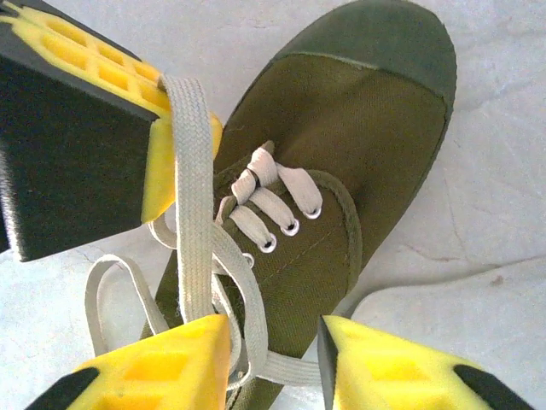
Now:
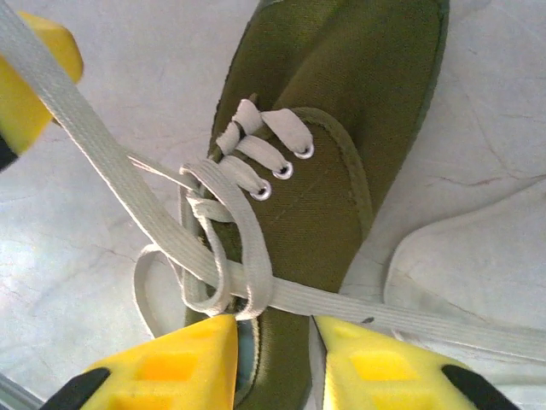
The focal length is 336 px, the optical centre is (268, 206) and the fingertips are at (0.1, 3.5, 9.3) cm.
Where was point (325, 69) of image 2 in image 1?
[340, 138]
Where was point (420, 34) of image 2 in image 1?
[426, 129]
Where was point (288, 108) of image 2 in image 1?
[304, 169]
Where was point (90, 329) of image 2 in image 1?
[17, 321]
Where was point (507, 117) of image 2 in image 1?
[473, 208]
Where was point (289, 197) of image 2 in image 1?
[291, 253]
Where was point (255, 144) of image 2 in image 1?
[269, 199]
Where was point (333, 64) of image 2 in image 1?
[348, 135]
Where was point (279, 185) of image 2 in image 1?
[284, 241]
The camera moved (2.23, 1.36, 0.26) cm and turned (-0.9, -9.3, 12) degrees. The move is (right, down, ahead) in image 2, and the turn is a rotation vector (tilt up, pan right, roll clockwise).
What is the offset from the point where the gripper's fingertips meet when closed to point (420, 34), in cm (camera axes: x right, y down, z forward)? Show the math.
In image 1: (426, 129)
Lens distortion: small
With the camera's turn undone = (426, 129) rotated by (0.9, 9.3, -12) degrees = (476, 76)
Parallax in x = 476 - 420 = 56 px
Pixels from centre = 476 - 268 = 208 px
Depth = (focal length * move right - pixels from centre * move ahead) / parallax = (336 * 2.23 - 208 * 0.26) / 56 = (749.28 - 54.08) / 56 = 695.2 / 56 = 12.4 cm
Right of the camera = (x - centre x) * depth / focal length = (420 - 268) * 12.4 / 336 = 5.6 cm
Down from the camera = (y - centre y) * depth / focal length = (34 - 206) * 12.4 / 336 = -6.3 cm
Offset = (right, down, depth) - fingertips = (5.6, -6.3, 12.4) - (0.1, 3.5, 9.3) = (5.5, -9.8, 3.1) cm
Between the fingers? no
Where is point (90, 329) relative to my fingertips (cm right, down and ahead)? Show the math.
In image 1: (17, 321)
Lens distortion: small
With the camera's turn undone = (17, 321) rotated by (0.9, 9.3, -12) degrees = (119, 344)
Parallax in x = 119 - 90 = 29 px
Pixels from centre = 119 - 268 = -149 px
Depth = (focal length * move right - pixels from centre * move ahead) / parallax = (336 * 2.23 - (-149) * 0.26) / 29 = (749.28 - (-38.74)) / 29 = 788.02 / 29 = 27.2 cm
Right of the camera ~ -14.6 cm
Down from the camera ~ 10.1 cm
Offset = (right, down, depth) - fingertips = (-14.6, 10.1, 27.2) - (0.1, 3.5, 9.3) = (-14.7, 6.6, 17.9) cm
Between the fingers? no
